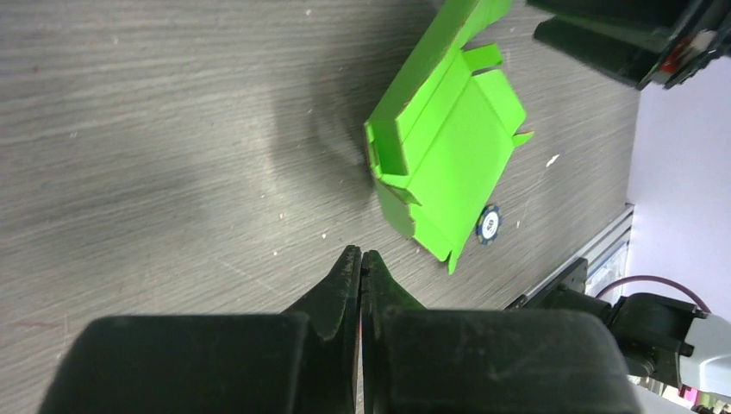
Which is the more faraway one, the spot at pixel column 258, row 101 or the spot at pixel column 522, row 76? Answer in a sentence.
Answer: Of the spot at pixel column 258, row 101 and the spot at pixel column 522, row 76, the one farther from the camera is the spot at pixel column 522, row 76.
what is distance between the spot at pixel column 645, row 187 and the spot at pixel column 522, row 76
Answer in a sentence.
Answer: The 3D distance between the spot at pixel column 645, row 187 and the spot at pixel column 522, row 76 comes to 442 mm.
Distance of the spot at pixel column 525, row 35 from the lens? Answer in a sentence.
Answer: The spot at pixel column 525, row 35 appears at a camera distance of 341 mm.
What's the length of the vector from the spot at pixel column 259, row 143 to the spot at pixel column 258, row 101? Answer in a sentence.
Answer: Measured point to point, the spot at pixel column 259, row 143 and the spot at pixel column 258, row 101 are 22 mm apart.
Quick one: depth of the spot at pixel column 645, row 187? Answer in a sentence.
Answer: The spot at pixel column 645, row 187 is at a depth of 632 mm.
